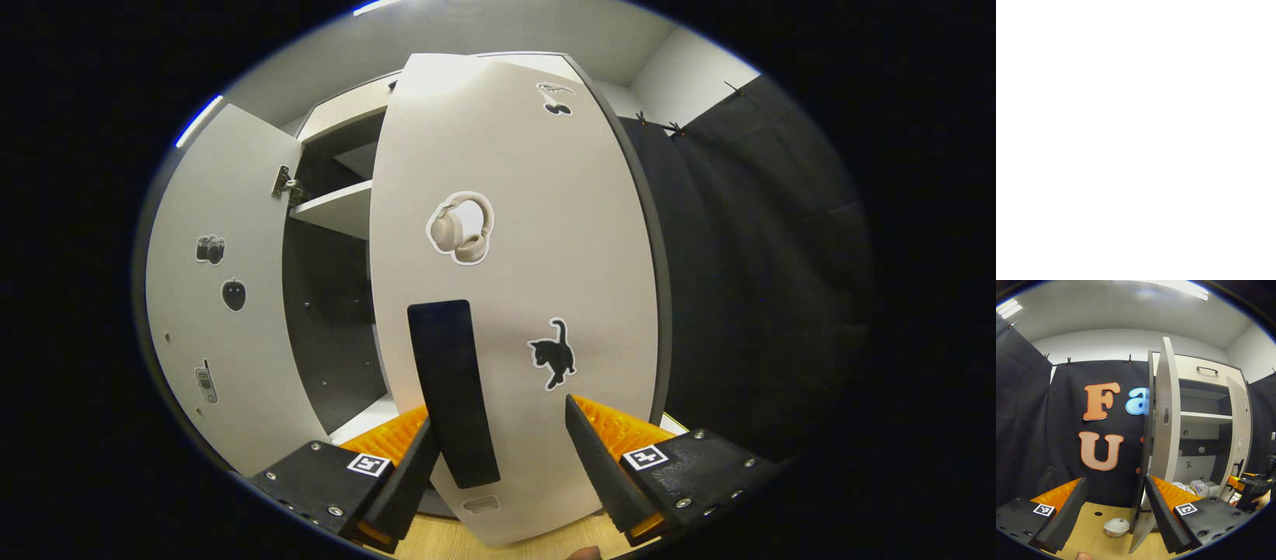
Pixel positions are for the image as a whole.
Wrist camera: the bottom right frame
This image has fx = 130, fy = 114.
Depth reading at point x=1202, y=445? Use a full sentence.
Along the camera's viewing axis, point x=1202, y=445 is 28.6 in out.

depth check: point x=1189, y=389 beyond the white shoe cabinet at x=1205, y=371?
Yes.

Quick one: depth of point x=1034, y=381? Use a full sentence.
The camera sees point x=1034, y=381 at a depth of 21.8 in.

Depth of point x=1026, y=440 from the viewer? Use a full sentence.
The camera sees point x=1026, y=440 at a depth of 19.8 in.

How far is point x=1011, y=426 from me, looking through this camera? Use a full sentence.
Along the camera's viewing axis, point x=1011, y=426 is 15.4 in out.

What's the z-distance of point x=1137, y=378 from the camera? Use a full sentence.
From the viewpoint of this photo, point x=1137, y=378 is 35.2 in away.

